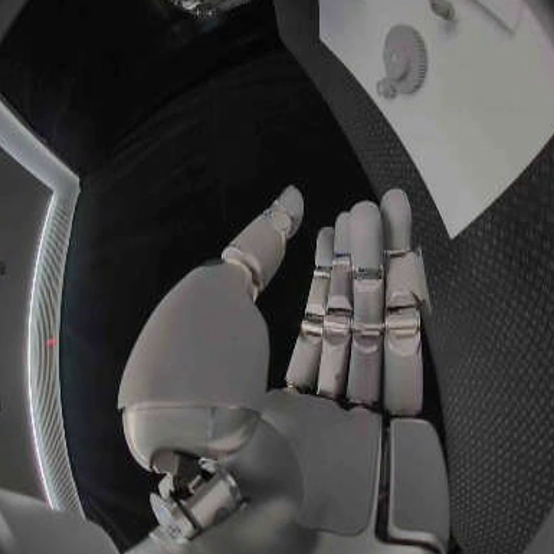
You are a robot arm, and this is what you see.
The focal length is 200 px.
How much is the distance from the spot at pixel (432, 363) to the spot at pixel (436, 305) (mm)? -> About 91mm apart.
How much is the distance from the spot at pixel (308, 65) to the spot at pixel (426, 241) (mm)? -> About 476mm apart.
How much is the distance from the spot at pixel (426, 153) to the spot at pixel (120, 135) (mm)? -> About 1832mm apart.
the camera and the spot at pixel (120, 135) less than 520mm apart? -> No.
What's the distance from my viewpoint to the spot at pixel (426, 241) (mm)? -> Maybe 208mm.
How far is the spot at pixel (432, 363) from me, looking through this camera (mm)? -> 242mm from the camera.
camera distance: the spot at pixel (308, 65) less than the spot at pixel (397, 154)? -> No.
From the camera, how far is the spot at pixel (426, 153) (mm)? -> Looks like 158mm.
